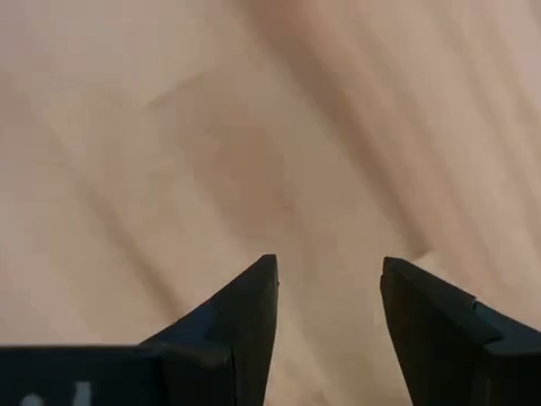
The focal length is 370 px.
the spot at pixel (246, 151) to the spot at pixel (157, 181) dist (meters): 0.051
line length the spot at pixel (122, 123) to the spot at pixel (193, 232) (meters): 0.069
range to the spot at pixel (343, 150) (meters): 0.205
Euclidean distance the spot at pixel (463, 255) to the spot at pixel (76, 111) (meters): 0.236
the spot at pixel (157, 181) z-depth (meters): 0.204
